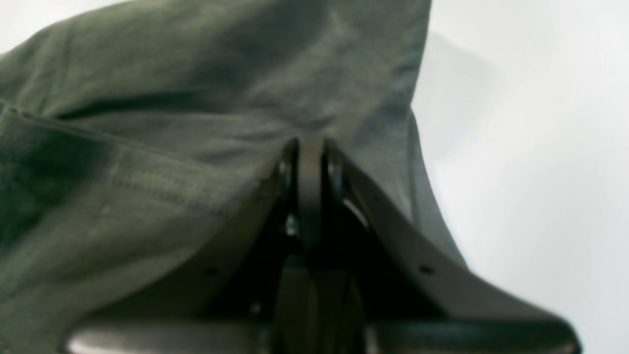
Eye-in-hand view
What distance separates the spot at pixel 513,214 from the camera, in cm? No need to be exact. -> 12 cm
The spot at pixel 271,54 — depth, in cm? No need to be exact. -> 14 cm
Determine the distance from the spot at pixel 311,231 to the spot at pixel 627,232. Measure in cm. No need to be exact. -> 15 cm
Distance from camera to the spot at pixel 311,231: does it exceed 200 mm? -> no
